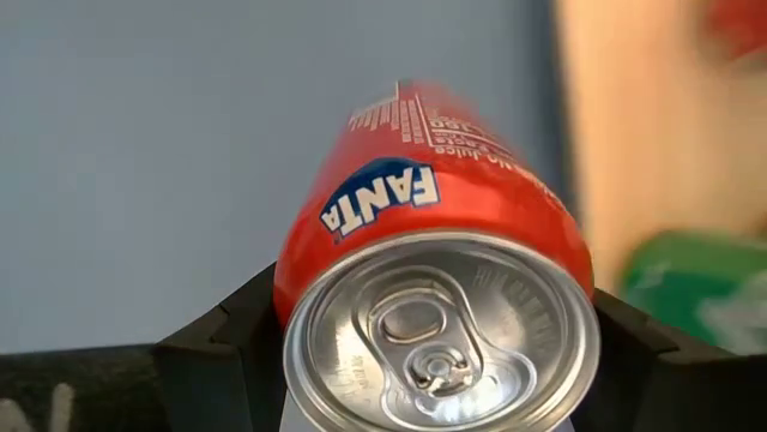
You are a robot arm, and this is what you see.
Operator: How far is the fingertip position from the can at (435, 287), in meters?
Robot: Estimated at 0.043 m.
